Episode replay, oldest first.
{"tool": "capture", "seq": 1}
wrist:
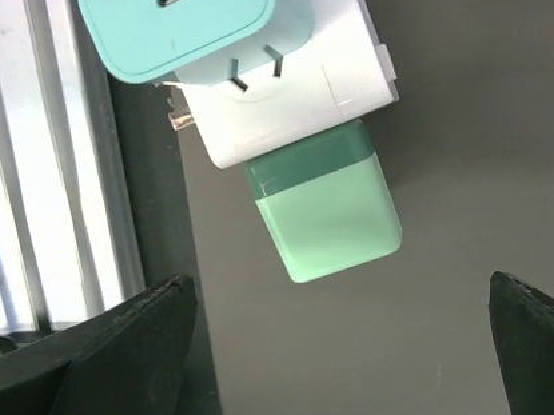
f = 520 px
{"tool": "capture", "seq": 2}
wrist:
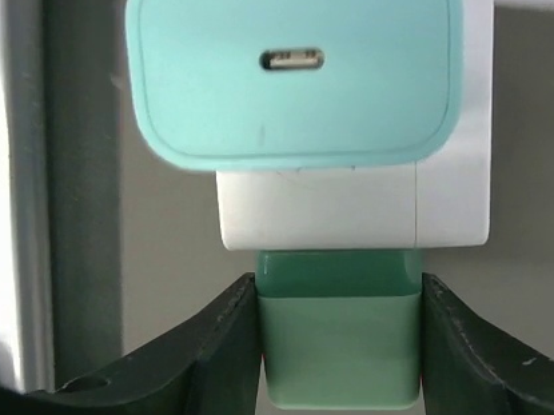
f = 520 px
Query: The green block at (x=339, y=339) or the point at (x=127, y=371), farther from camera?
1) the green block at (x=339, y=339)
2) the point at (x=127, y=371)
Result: 1
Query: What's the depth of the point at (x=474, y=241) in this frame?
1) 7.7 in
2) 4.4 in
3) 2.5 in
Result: 2
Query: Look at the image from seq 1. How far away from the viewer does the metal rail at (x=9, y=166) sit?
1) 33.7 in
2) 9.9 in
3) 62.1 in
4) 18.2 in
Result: 2
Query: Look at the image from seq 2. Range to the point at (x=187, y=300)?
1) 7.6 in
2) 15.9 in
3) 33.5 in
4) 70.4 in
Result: 1
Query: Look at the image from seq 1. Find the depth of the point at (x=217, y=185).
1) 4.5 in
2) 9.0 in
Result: 2
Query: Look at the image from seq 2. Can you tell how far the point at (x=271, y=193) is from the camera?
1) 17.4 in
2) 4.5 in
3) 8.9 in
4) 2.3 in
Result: 2
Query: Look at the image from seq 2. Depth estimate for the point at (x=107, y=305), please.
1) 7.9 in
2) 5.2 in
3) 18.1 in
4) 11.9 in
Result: 1
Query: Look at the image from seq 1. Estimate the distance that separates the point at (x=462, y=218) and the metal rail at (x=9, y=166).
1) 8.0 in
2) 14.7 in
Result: 1
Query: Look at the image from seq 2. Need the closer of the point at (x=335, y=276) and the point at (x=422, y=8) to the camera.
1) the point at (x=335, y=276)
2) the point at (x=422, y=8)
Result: 2
